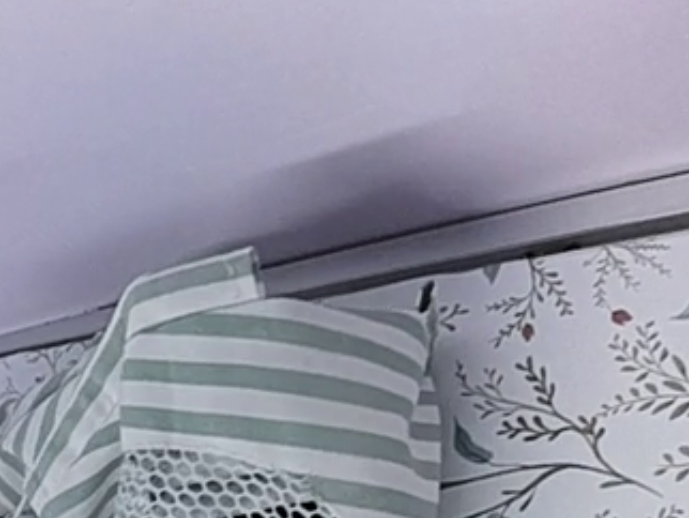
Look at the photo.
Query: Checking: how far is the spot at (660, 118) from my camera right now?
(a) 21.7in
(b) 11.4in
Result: b
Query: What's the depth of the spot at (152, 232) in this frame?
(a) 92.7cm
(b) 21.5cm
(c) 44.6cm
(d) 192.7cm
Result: c
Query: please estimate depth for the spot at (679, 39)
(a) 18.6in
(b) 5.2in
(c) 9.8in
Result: c
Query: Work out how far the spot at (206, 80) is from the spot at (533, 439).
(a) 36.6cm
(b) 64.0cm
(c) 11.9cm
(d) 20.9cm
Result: d
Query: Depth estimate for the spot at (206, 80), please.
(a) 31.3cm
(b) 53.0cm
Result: a
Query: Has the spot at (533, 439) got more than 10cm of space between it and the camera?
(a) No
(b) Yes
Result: b
